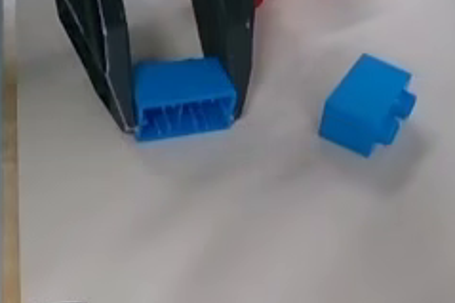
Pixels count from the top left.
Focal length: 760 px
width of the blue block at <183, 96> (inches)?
0.9 inches
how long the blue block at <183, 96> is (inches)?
1.3 inches
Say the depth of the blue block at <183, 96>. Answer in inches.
9.1 inches
